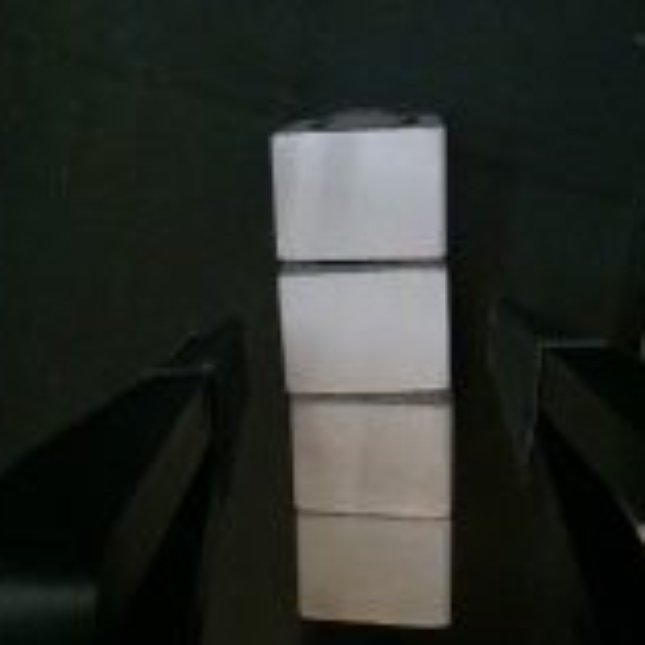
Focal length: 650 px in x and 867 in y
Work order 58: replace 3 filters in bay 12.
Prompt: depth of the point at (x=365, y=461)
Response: Depth: 14.2 cm.

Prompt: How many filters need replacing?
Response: The work order calls for 3 filters to be replaced.

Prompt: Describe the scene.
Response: Four pale, block-like pieces are lined up in a column against a very dark background. The ones toward the top look whiter, while the lower ones look more beige. Two dark gripper fingers reach in from the left and right, one on each side of the column.

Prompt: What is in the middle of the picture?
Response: It's a column of four pale blocks.

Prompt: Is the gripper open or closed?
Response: It's open.

